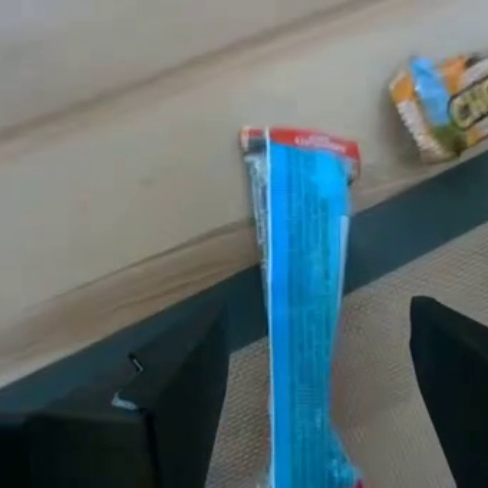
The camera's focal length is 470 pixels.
1. distance from fingertips to the bright blue bar at (307, 302), in millimetres?
29
